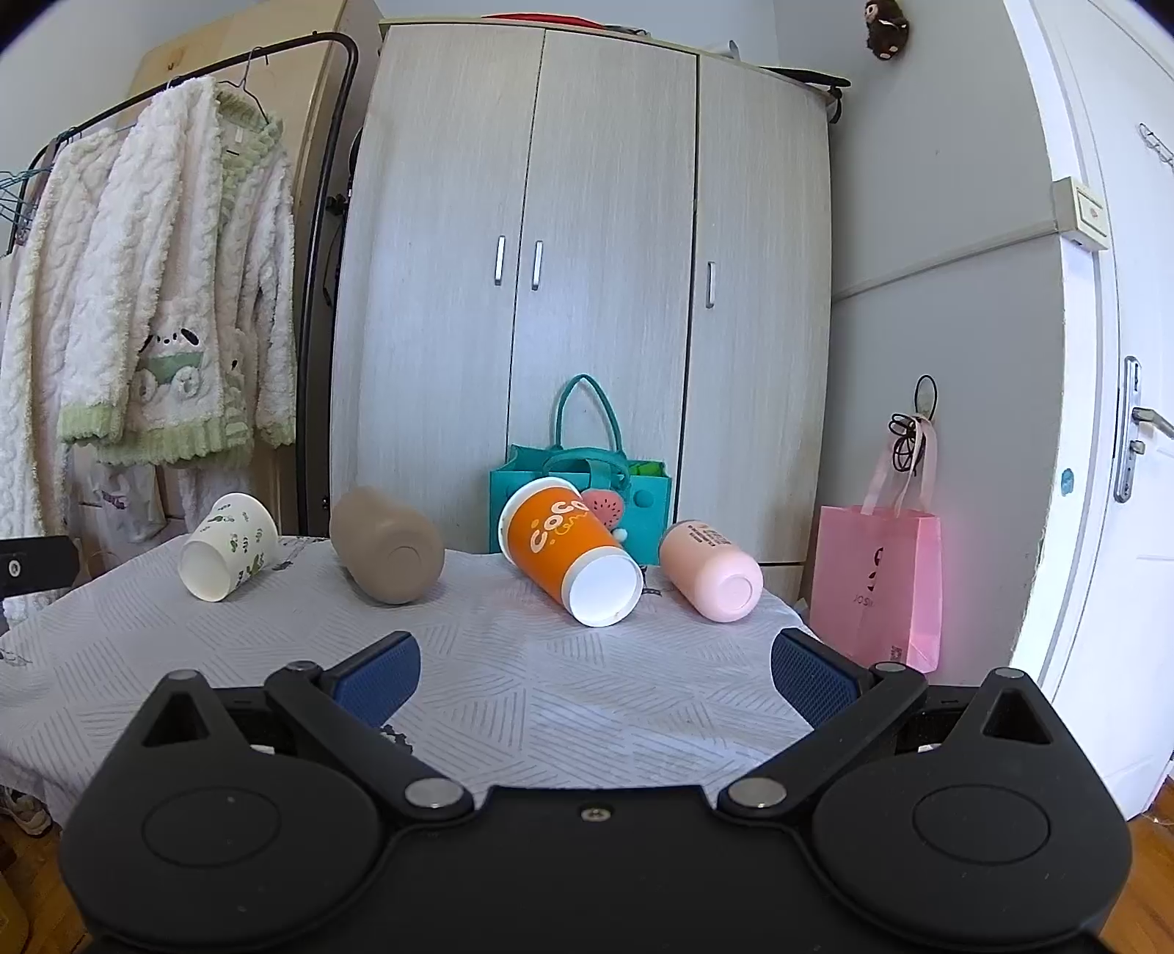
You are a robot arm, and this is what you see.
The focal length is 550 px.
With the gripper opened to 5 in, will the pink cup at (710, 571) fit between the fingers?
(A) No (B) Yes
B
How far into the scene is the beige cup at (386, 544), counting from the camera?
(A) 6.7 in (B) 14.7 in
B
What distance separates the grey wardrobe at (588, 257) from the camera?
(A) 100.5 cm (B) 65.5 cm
A
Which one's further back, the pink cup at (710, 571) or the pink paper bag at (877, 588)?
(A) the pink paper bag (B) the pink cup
A
